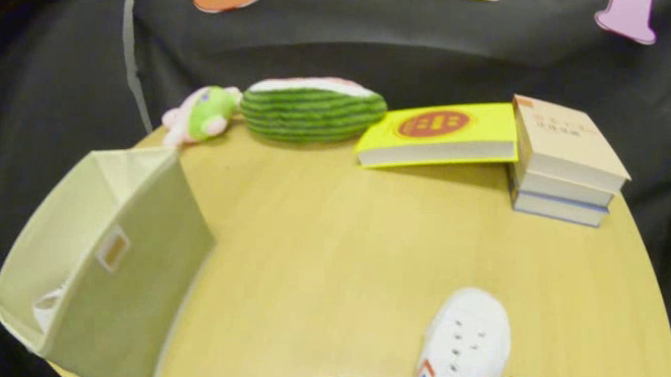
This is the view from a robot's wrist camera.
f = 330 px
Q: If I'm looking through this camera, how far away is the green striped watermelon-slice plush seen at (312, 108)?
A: 23.2 in.
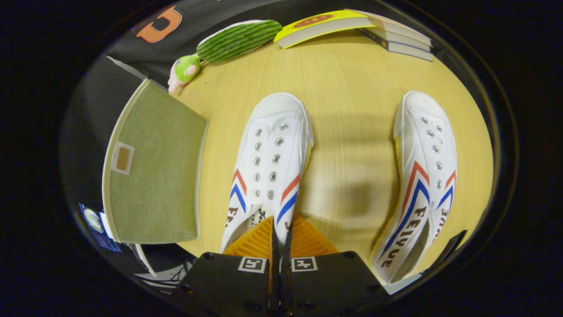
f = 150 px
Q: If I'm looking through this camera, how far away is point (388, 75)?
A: 6.7 in.
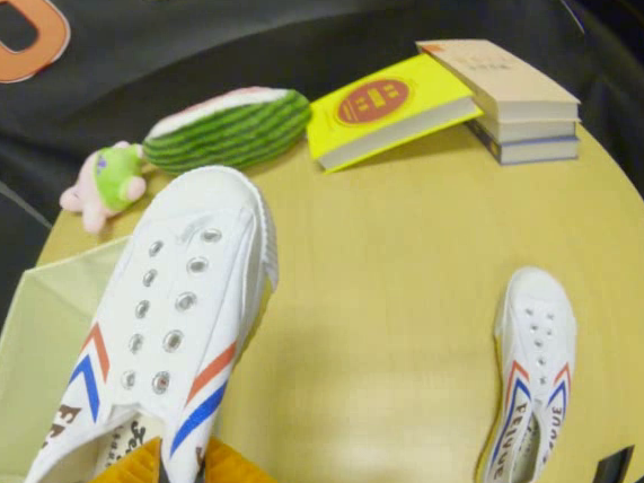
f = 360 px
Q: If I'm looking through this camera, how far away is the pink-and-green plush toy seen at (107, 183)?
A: 22.6 in.
